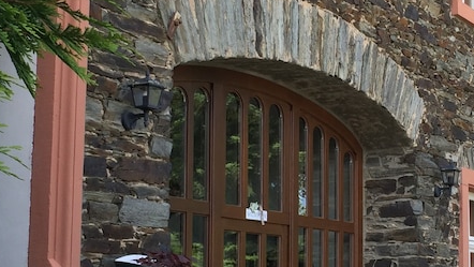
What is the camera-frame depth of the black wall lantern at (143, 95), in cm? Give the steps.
Opposite edges: (123, 128), (169, 89)
Actual size across the line of sight ≈ 32.8 cm
Size in pixels = √((169 − 123)² + (128 − 89)²) = 60 px
Focal length ≈ 1010 px
Distance from the camera = focal length × actual size / size in pixels = 1010 × 32.8 / 60 = 552.1 cm
